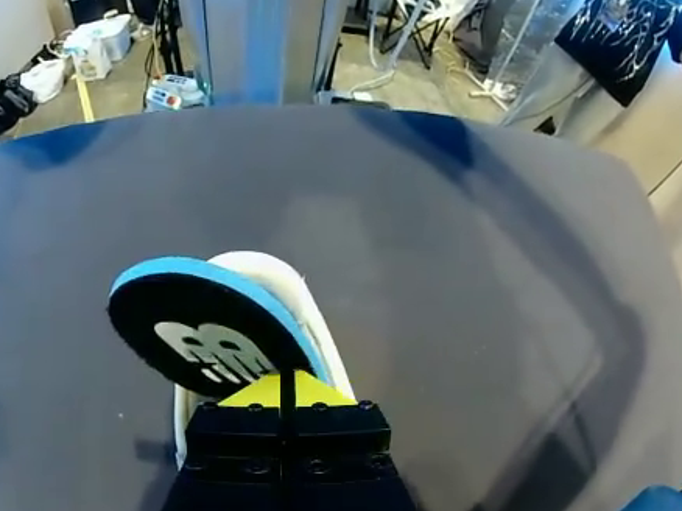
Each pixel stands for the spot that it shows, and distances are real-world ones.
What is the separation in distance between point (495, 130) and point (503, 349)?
297mm

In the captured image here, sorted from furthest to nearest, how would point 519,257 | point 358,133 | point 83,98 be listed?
point 83,98, point 358,133, point 519,257

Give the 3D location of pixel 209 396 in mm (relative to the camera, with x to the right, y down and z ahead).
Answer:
(-54, 62, 124)

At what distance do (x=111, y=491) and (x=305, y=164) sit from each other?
31.9 centimetres

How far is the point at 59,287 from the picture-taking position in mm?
194

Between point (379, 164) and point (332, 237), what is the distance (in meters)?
0.100

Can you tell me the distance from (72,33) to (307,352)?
7.967 ft

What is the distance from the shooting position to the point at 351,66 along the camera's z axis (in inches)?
67.32

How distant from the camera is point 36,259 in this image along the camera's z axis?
19.7cm

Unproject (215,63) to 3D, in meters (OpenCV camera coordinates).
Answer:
(-0.248, -0.404, 0.565)

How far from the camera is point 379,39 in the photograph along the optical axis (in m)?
1.953

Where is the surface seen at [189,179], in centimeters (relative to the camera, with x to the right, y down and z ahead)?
(-13.3, -6.7, 26.5)

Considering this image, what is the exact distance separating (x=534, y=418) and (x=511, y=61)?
7.593ft

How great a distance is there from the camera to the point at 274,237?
0.256 metres

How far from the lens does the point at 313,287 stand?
0.801 ft

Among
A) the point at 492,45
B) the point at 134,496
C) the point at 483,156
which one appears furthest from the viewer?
the point at 492,45

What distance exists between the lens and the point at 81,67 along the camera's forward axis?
1.242 m

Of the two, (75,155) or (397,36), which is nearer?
(75,155)

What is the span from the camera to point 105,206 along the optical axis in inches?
9.24

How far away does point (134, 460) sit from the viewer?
0.517 feet

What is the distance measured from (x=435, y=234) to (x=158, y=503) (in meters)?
0.308

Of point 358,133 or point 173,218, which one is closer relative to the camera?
point 173,218

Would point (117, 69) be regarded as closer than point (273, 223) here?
No
